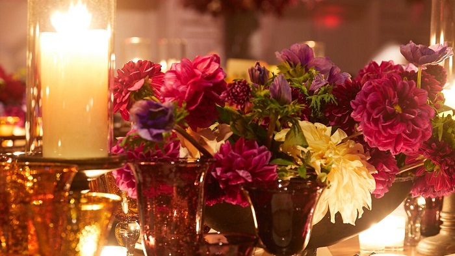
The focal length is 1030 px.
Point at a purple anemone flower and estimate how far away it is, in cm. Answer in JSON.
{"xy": [305, 58], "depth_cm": 127.3}
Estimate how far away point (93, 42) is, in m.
1.086
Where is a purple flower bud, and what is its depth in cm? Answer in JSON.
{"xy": [426, 53], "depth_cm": 123.1}
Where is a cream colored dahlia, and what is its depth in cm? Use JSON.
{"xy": [338, 172], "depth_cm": 116.3}
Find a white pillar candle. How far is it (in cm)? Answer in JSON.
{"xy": [74, 90], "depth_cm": 107.4}
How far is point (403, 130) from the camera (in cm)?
115.8
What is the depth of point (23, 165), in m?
1.020
